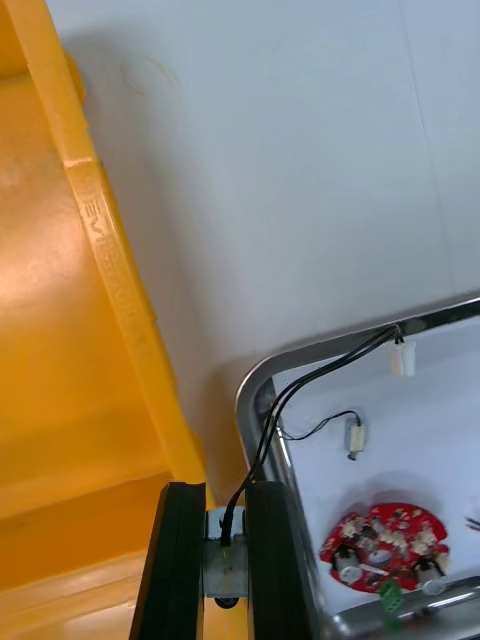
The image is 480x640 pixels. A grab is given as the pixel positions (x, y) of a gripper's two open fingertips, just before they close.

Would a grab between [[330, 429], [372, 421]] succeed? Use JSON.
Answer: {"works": true}

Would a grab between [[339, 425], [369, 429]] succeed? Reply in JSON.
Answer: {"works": true}

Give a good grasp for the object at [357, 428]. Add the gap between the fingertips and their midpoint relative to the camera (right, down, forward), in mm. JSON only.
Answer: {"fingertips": [[331, 436], [374, 434]], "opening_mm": 32, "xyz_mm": [87, 89, 278]}

